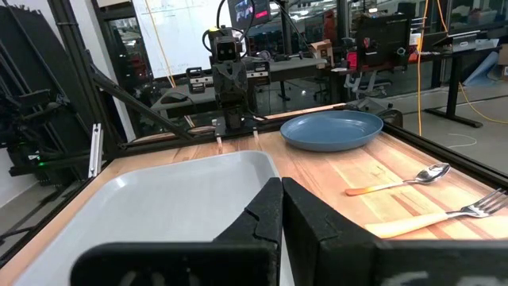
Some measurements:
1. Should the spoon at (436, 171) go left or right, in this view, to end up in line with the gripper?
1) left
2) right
1
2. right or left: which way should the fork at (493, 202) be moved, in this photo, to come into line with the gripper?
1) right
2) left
2
